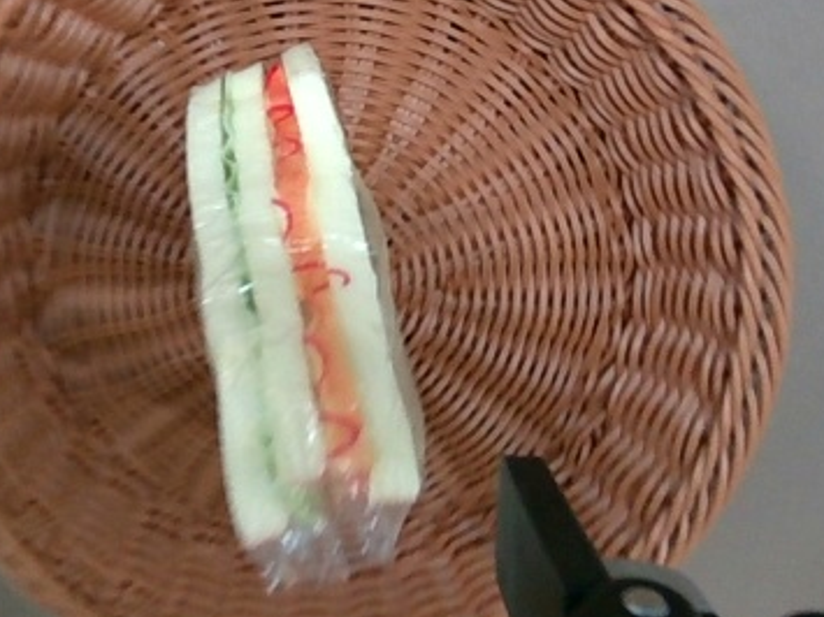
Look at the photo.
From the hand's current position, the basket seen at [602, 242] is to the right.
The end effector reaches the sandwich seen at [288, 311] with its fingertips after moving 0.8 cm right, 0.4 cm up and 7.9 cm forward.
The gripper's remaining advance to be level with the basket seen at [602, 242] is 15.7 cm.
